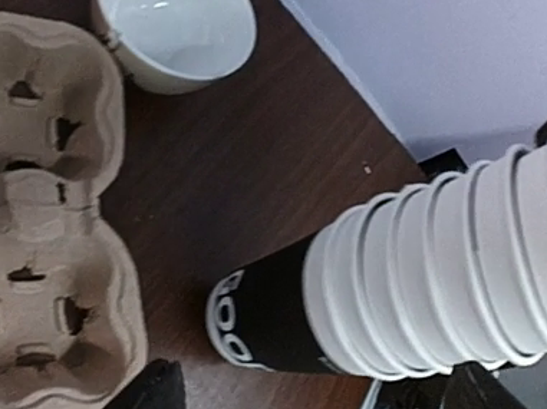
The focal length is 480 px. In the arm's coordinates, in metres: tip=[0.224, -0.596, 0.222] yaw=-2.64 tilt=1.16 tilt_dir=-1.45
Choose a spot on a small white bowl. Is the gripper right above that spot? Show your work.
Small white bowl: pixel (173, 15)
Where the gripper would land: (96, 389)
Error right in the picture ~ -0.002 m
Error up in the picture ~ 0.258 m
Picture right, in the arm's axes = (cos(yaw), sin(yaw)) = (cos(-2.64), sin(-2.64)) = (-0.877, -0.481)
Picture up, in the arm's axes = (-sin(yaw), cos(yaw)) = (0.481, -0.877)
Move = error right * picture right + error up * picture up = -0.002 * (-0.877, -0.481) + 0.258 * (0.481, -0.877) = (0.126, -0.225) m
New position = tip + move = (0.224, -0.596) + (0.126, -0.225) = (0.350, -0.821) m
Length of the move = sqrt(0.126**2 + (-0.225)**2) = 0.258 m
Lined up (within 0.02 m)? 0.258 >= 0.02, so no
